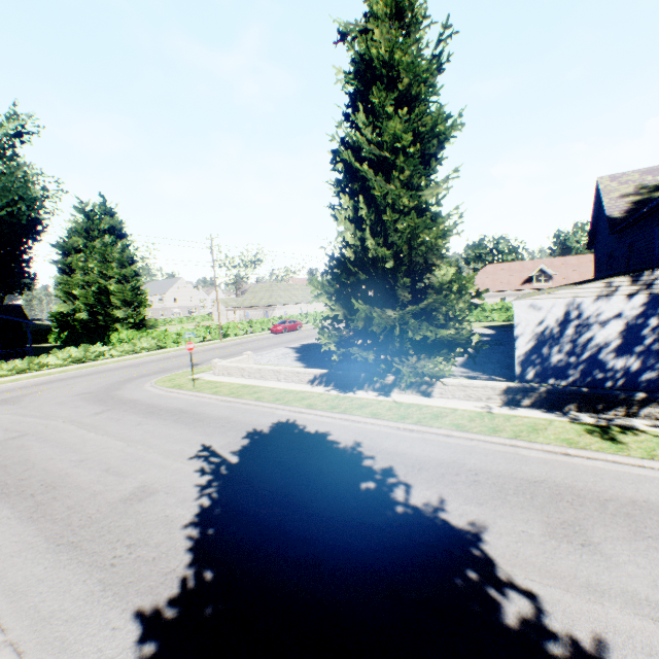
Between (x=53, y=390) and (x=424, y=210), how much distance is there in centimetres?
2129

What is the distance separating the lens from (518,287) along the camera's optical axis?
1935 inches

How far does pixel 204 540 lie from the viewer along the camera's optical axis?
586 cm

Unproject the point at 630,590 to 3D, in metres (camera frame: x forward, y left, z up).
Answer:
(4.39, -4.01, -3.48)

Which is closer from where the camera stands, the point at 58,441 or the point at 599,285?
the point at 58,441

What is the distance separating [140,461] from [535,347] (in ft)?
48.5

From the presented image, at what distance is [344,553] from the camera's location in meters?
5.34

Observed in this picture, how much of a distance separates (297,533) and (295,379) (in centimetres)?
1028

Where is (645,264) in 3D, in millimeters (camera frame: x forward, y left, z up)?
(14945, -14315, 2966)

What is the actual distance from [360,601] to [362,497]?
2.32 meters

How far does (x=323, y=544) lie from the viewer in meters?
5.57

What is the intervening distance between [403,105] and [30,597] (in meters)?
16.2

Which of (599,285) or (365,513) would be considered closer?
(365,513)

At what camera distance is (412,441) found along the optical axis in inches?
364

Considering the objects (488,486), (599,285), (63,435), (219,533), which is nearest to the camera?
(219,533)

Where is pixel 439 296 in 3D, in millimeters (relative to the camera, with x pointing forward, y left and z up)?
(11977, -3986, 1216)

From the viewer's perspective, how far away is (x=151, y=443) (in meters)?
10.3

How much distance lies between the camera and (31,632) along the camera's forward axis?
14.3ft

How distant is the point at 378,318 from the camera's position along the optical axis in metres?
11.6

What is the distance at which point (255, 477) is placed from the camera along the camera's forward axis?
7.86 m

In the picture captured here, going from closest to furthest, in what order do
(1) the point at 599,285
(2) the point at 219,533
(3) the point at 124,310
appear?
1. (2) the point at 219,533
2. (1) the point at 599,285
3. (3) the point at 124,310

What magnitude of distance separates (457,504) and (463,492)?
0.43 m

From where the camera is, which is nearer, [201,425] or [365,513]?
[365,513]
